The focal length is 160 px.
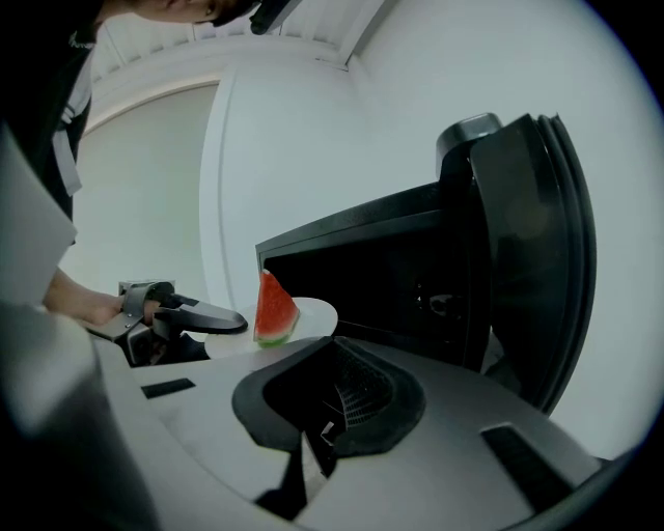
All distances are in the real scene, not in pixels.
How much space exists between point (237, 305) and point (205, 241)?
0.30 metres

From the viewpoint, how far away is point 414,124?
1.831 feet

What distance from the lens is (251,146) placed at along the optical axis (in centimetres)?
58.7

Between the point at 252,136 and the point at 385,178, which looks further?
the point at 385,178

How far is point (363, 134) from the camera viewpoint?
0.78 m

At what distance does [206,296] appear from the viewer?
55.1 cm

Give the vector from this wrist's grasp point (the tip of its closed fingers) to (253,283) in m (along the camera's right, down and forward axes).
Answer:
(-0.327, 0.036, 0.512)

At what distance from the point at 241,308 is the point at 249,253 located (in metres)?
0.24

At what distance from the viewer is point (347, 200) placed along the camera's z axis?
0.75 metres

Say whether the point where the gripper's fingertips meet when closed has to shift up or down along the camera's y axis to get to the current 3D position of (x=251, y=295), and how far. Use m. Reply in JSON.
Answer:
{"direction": "down", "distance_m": 0.085}

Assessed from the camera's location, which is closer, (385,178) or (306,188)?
(306,188)

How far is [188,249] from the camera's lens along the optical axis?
0.62 m

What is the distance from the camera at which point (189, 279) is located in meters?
0.64

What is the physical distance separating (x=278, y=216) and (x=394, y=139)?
0.73 metres

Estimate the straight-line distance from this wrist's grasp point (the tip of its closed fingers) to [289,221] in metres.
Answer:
0.63

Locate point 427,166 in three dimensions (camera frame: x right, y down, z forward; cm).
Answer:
(43.5, -43.9, 58.6)

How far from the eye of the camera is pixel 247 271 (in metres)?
0.61

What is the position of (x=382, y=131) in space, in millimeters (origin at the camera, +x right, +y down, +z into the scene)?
(289, -767, 734)

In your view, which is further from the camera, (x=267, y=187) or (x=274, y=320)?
(x=267, y=187)

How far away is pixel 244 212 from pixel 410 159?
815 mm

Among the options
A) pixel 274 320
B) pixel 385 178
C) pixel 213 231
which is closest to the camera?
pixel 274 320

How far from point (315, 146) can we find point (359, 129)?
0.34m

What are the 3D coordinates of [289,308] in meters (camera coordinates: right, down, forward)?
(-0.043, 0.047, 0.152)

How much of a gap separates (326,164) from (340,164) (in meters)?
0.08

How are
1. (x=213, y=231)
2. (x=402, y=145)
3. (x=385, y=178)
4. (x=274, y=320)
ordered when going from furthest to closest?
(x=385, y=178)
(x=402, y=145)
(x=213, y=231)
(x=274, y=320)

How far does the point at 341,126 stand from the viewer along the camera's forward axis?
730mm

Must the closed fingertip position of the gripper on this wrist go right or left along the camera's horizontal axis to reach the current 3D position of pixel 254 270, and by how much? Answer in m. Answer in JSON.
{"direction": "left", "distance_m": 0.321}
